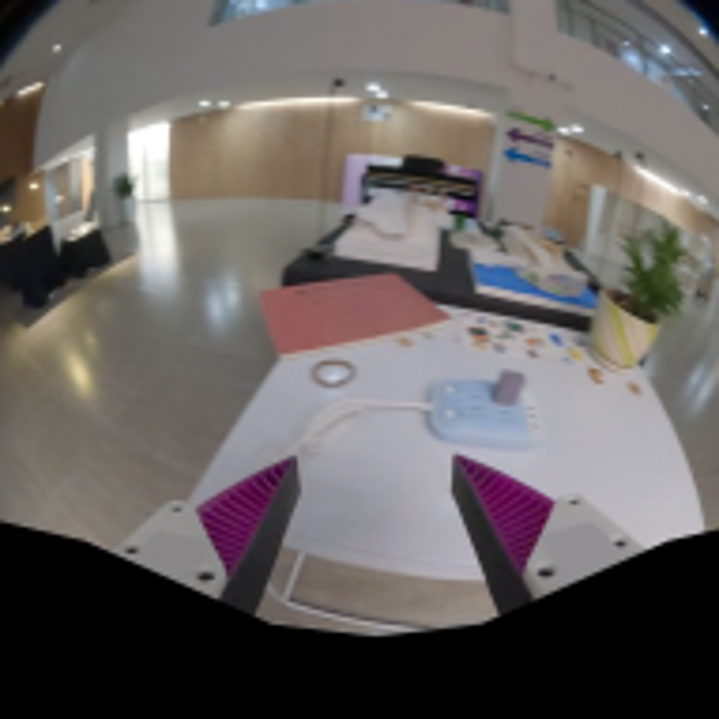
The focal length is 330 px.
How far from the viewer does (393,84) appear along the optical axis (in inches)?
123.80

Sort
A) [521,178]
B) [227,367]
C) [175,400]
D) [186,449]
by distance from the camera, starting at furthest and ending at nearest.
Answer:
1. [521,178]
2. [227,367]
3. [175,400]
4. [186,449]

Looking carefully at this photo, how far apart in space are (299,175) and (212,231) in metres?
2.223

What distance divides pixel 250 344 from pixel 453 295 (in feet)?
4.770

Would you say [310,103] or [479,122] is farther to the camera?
[310,103]

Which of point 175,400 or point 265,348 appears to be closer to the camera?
point 175,400

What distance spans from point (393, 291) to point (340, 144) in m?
5.419

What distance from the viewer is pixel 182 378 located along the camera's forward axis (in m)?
1.680

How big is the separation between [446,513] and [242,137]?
22.223 feet

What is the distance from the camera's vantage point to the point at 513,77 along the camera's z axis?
2.203 meters

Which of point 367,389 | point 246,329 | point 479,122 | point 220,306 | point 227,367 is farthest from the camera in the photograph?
point 479,122

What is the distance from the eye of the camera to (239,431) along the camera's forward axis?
17.17 inches

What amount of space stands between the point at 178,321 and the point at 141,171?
6.268 metres

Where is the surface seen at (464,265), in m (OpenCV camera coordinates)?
(0.379, -0.337, 1.112)

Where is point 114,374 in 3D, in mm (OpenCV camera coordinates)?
(-1525, 123, 1615)

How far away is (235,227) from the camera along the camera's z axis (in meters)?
4.167

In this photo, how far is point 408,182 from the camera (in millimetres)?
3420

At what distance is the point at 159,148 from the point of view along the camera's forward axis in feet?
16.472

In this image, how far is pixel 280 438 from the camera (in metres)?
0.435

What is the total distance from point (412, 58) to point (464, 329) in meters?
3.665

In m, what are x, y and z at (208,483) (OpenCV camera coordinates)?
(-0.189, 0.157, 0.360)

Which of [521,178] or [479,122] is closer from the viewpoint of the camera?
[521,178]

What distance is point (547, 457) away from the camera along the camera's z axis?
1.365 feet
